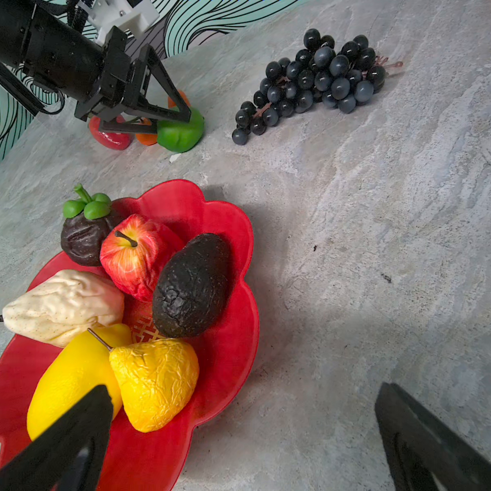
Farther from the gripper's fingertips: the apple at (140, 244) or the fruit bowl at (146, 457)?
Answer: The apple
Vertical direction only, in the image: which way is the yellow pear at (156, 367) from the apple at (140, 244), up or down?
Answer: Down
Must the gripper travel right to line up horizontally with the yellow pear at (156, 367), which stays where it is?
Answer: Nope
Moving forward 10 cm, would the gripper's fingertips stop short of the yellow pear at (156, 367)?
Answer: Nope
